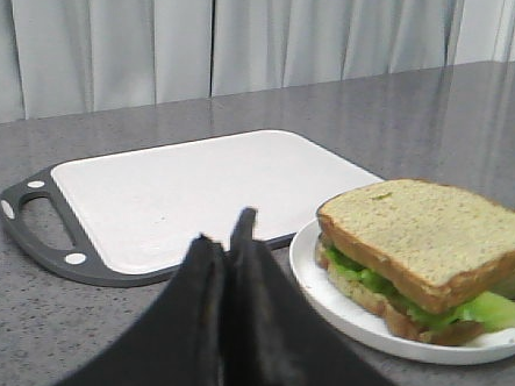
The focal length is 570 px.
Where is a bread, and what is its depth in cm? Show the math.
Position in the image: (444, 242)
Opposite edges: (321, 206), (512, 274)
Apparent size = sqrt((512 - 321)**2 + (274 - 206)**2) = 203 px
Actual size ~ 13.8 cm
Distance = focal length * actual size / apparent size = 570 * 13.8 / 203 = 38.7 cm
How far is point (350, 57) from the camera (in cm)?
101.1
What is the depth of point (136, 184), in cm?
56.7
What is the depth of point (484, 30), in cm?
118.7
